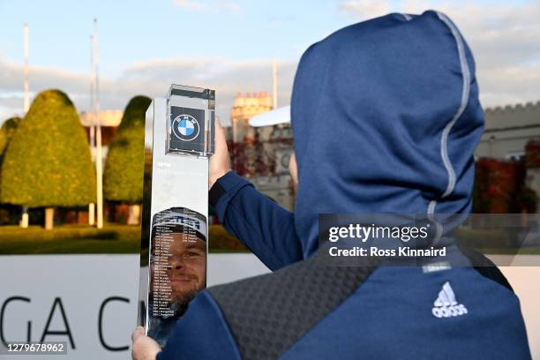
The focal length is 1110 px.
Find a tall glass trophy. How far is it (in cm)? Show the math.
Location: (176, 206)
Endpoints: (163, 344), (186, 86)
Size in the image = sqrt((186 - 163)**2 + (344 - 86)**2) = 259 px
True size ~ 40.2 cm
Depth = focal length * true size / size in the image = 1110 * 40.2 / 259 = 172.3 cm
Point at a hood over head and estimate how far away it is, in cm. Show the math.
Location: (385, 122)
Endpoints: (305, 256), (441, 14)
Size in the image = sqrt((441 - 305)**2 + (256 - 14)**2) = 278 px
True size ~ 39.6 cm
Depth = focal length * true size / size in the image = 1110 * 39.6 / 278 = 158.1 cm
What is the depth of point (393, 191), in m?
1.577
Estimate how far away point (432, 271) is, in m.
1.586
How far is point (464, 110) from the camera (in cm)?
158.6
